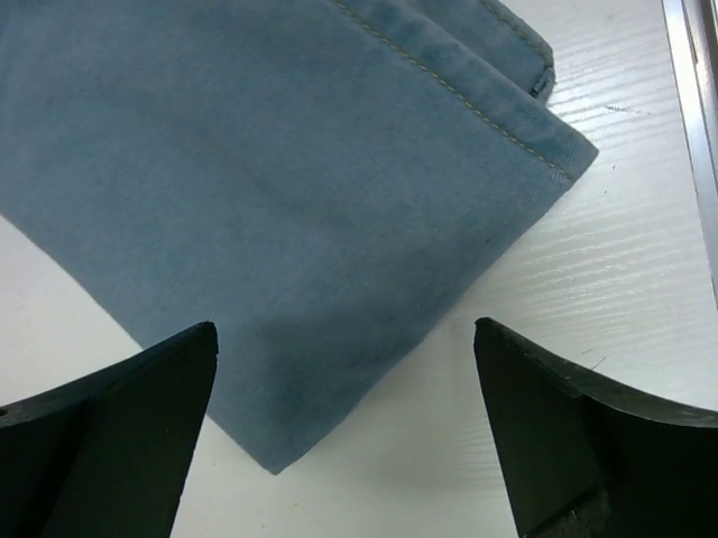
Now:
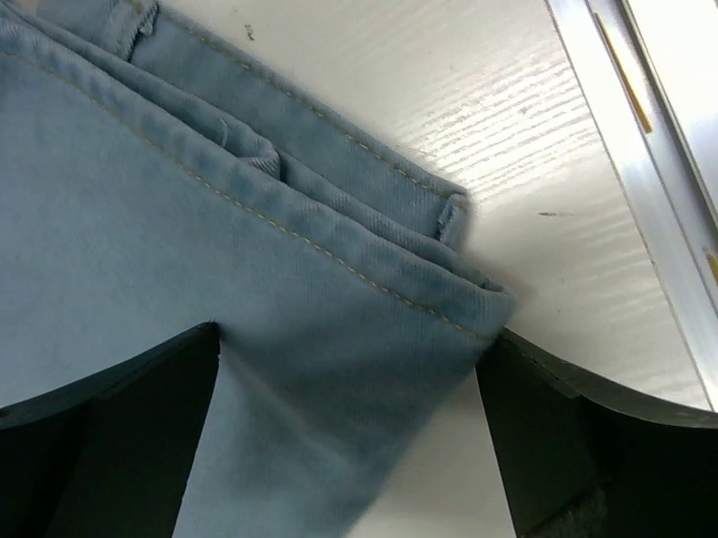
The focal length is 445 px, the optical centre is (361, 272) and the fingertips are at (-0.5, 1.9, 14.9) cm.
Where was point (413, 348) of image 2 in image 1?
[508, 179]
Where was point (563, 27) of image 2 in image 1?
out of view
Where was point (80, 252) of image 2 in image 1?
[174, 75]
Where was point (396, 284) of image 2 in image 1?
[508, 120]
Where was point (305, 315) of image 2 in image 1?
[414, 146]
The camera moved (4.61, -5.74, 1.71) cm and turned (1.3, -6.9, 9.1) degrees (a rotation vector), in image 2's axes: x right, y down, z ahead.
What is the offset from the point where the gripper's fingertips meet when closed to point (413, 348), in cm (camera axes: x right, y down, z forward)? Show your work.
In image 1: (508, 179)
Lens distortion: small
With the camera's turn undone = (508, 179) rotated by (-1.3, 6.9, -9.1) degrees = (552, 158)
Disparity in y = 158 - 348 = -190 px
Pixels from centre = 158 - 272 = -114 px
Depth = (focal length · move down - pixels from centre · move ahead) / disparity = (445 · (-5.74) - (-114) · 1.71) / (-190) = (-2554.3 - (-194.94)) / (-190) = -2359.36 / (-190) = 12.4 cm
Right of the camera = (x - centre x) · depth / focal length = (413 - 361) · 12.4 / 445 = 1.4 cm
Down from the camera = (y - centre y) · depth / focal length = (348 - 272) · 12.4 / 445 = 2.1 cm
Offset = (right, down, depth) - fingertips = (1.4, 2.1, 12.4) - (-0.5, 1.9, 14.9) = (1.9, 0.2, -2.5) cm
Is that point where the fingertips would close? maybe
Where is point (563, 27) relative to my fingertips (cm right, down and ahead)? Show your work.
In image 1: out of view, so can't triangulate
Depth by eye ≈ 13.3 cm
Right of the camera = (x - centre x) · depth / focal length = (563 - 361) · 13.3 / 445 = 6.0 cm
Down from the camera = (y - centre y) · depth / focal length = (27 - 272) · 13.3 / 445 = -7.3 cm
Offset = (right, down, depth) - fingertips = (6.0, -7.3, 13.3) - (-0.5, 1.9, 14.9) = (6.5, -9.2, -1.6) cm
Is that point where the fingertips would close? no
